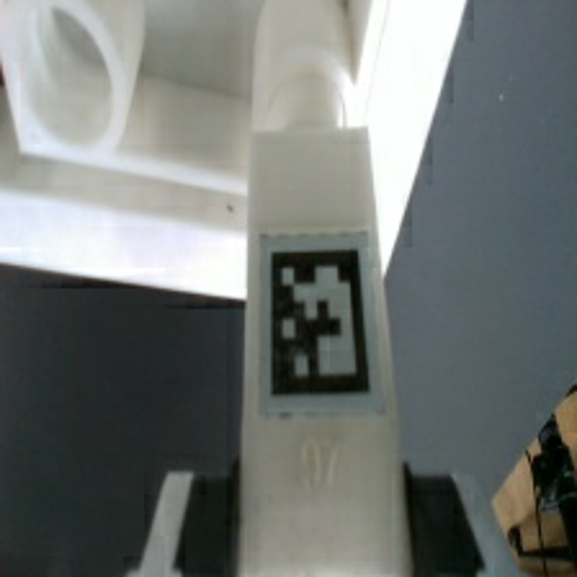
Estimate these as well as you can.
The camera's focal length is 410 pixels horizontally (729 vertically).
Query: Which is the far one, the spot at pixel column 19, row 392 or the spot at pixel column 488, row 199?
Result: The spot at pixel column 19, row 392
Query: Which is the far one, the spot at pixel column 271, row 256 or the spot at pixel column 155, row 145?
Result: The spot at pixel column 155, row 145
Query: Which is the far one, the spot at pixel column 289, row 55 or the spot at pixel column 464, row 274?
Result: The spot at pixel column 464, row 274
Query: Where along the depth axis is the spot at pixel column 431, row 356, counting from the camera (mm)? A rough figure will do.
Result: 224 millimetres
Query: Measure the spot at pixel column 488, row 199 to the spot at pixel column 431, row 356, straight line. Report lengths in mm. A rough figure will do.
Result: 64 millimetres
Query: how far between the spot at pixel column 155, row 145 and the spot at pixel column 289, row 55
Report lengths in mm. A rough figure will do.
Result: 47 millimetres
